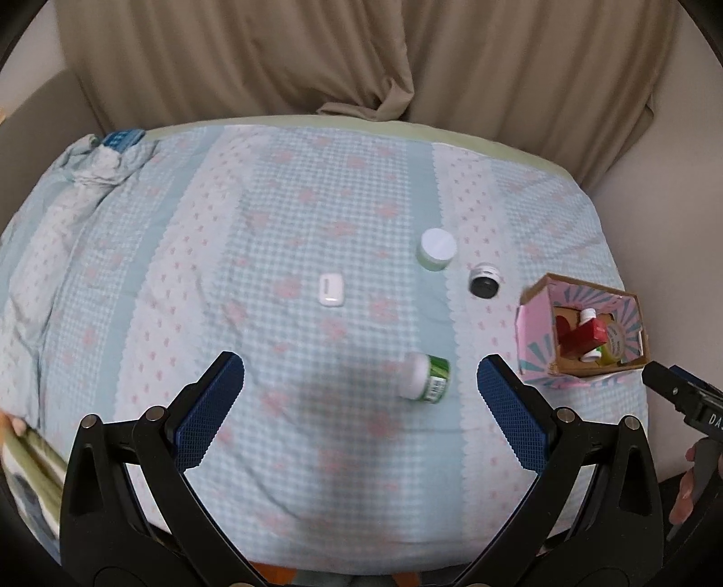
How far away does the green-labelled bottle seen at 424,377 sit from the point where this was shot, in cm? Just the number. 35.7
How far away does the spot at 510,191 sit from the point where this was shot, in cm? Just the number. 64.7
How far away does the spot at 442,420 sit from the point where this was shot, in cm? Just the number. 38.1
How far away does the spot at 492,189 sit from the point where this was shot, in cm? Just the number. 64.2
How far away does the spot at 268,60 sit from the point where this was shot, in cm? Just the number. 63.9
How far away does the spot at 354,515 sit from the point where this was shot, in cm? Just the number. 29.6
